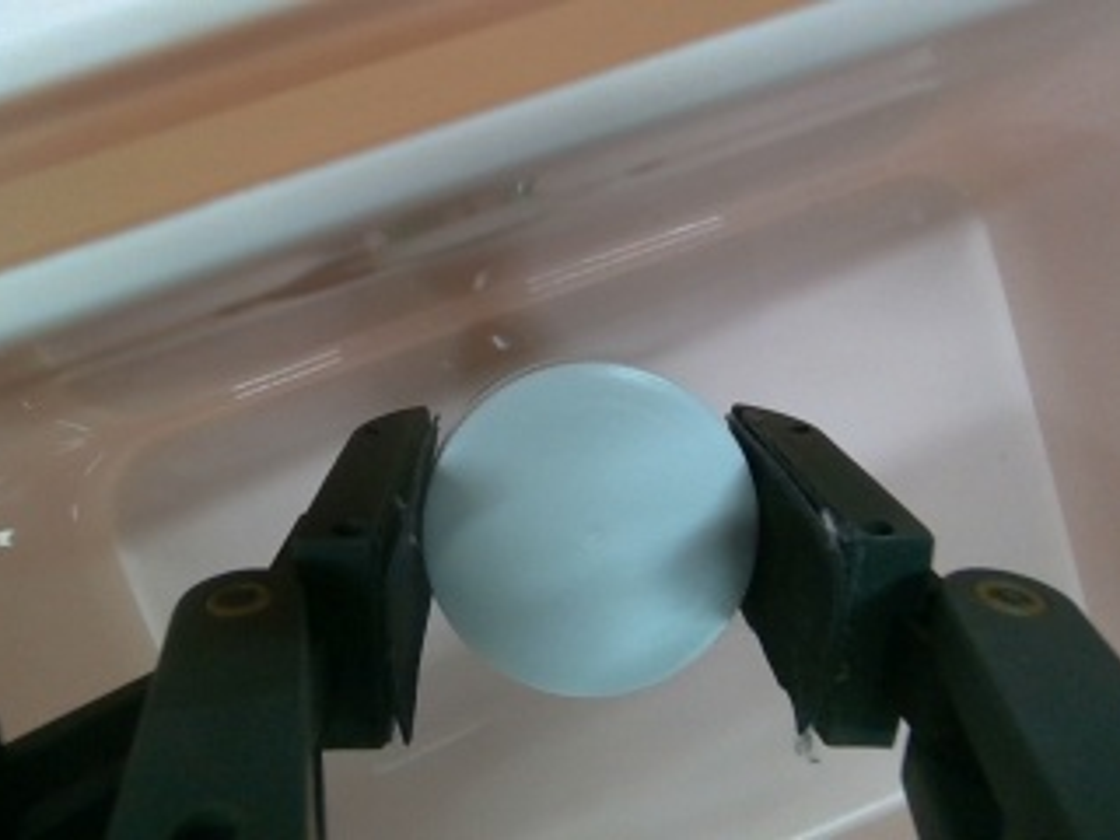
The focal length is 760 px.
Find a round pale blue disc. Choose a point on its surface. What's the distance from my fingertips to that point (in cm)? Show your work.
Where the fingertips would meet: at (572, 470), depth: about 11.4 cm
Round pale blue disc: at (593, 488), depth: about 8.3 cm
Forward = object depth - fingertip depth = 8.3 - 11.4 = -3.1 cm
Right of the fingertips: about 0.0 cm
Down from the fingertips: about 0.0 cm
Total distance = sqrt(forward^2 + right^2 + down^2) = sqrt((-3.1)^2 + 0.0^2 + 0.0^2) = 3.1 cm
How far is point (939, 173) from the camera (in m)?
0.167
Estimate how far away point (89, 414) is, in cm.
15.3
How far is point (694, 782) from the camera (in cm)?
17.9
